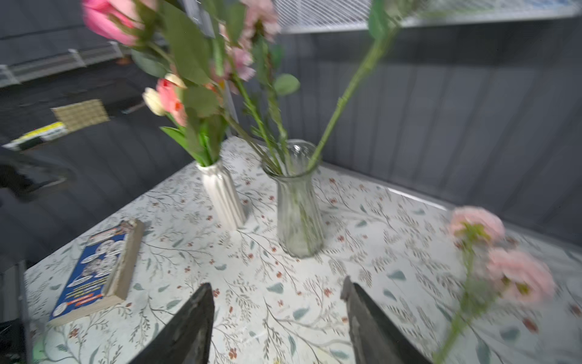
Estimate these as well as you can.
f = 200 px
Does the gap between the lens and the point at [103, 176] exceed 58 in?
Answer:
Nope.
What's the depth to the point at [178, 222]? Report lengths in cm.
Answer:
Approximately 56.0 cm.
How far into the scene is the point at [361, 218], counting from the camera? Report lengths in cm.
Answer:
Somewhere near 47.7 cm.
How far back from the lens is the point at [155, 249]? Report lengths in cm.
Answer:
I'd say 50.2 cm.
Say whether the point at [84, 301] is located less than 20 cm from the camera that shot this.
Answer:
Nope.
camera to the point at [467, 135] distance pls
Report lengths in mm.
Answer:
I'd estimate 389 mm.
